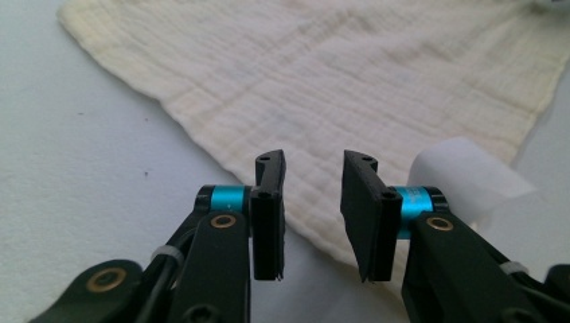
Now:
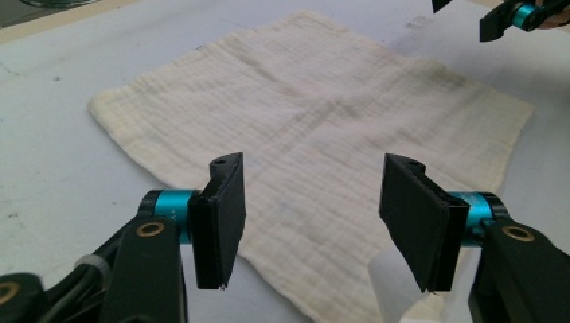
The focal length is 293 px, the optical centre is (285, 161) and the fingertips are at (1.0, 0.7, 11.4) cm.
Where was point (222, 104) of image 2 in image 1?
[213, 15]
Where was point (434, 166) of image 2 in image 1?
[466, 82]
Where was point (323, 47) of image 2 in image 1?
out of view
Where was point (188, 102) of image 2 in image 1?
[174, 13]
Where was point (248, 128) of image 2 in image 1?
[242, 39]
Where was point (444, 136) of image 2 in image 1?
[478, 52]
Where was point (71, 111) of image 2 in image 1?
[39, 19]
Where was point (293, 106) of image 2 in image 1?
[297, 19]
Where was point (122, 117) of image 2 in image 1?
[95, 26]
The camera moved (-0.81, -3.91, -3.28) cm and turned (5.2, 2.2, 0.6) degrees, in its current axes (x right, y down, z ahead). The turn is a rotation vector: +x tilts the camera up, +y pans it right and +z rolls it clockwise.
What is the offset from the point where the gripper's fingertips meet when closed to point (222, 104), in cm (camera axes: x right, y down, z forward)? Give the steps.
Match in image 1: (213, 15)
Lens distortion: small
Corrected for the turn = (213, 15) rotated by (-5.2, -2.2, -0.6) degrees = (203, 46)
Shift in y = 46 - 104 = -58 px
Pixels from centre = 46 - 161 = -115 px
Depth = (focal length * move down - pixels from centre * move ahead) / shift = (293 * (-3.91) - (-115) * (-3.28)) / (-58) = (-1145.63 - 377.2) / (-58) = -1522.83 / (-58) = 26.3 cm
Right of the camera = (x - centre x) * depth / focal length = (222 - 285) * 26.3 / 293 = -5.7 cm
Down from the camera = (y - centre y) * depth / focal length = (104 - 161) * 26.3 / 293 = -5.1 cm
From the fingertips = (right, down, depth) - fingertips = (-5.7, -5.1, 26.3) - (1.0, 0.7, 11.4) = (-6.7, -5.8, 14.9) cm
Would closing now pinch that exact spot? no
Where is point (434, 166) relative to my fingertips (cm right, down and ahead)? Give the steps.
Match in image 1: (466, 82)
Lens distortion: small
Corrected for the turn = (466, 82) rotated by (-5.2, -2.2, -0.6) degrees = (447, 110)
Shift in y = 110 - 166 = -56 px
Pixels from centre = 110 - 161 = -51 px
Depth = (focal length * move down - pixels from centre * move ahead) / shift = (293 * (-3.91) - (-51) * (-3.28)) / (-56) = (-1145.63 - 167.28) / (-56) = -1312.91 / (-56) = 23.4 cm
Right of the camera = (x - centre x) * depth / focal length = (434 - 285) * 23.4 / 293 = 11.9 cm
Down from the camera = (y - centre y) * depth / focal length = (166 - 161) * 23.4 / 293 = 0.4 cm
From the fingertips = (right, down, depth) - fingertips = (11.9, 0.4, 23.4) - (1.0, 0.7, 11.4) = (10.9, -0.3, 12.0) cm
Would closing now pinch that exact spot? no
